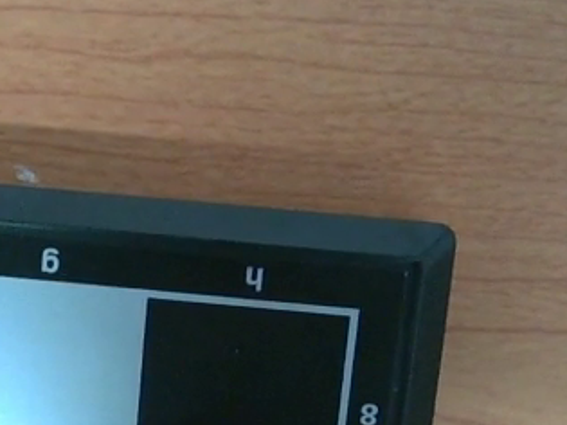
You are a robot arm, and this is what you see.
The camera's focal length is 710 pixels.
depth reading for point (146, 90) (cm)	12.4
depth of point (458, 81) (cm)	12.9
camera-to-point (515, 175) distance (cm)	13.0
point (103, 173) z distance from camera (cm)	12.3
point (492, 289) distance from viewpoint (cm)	12.9
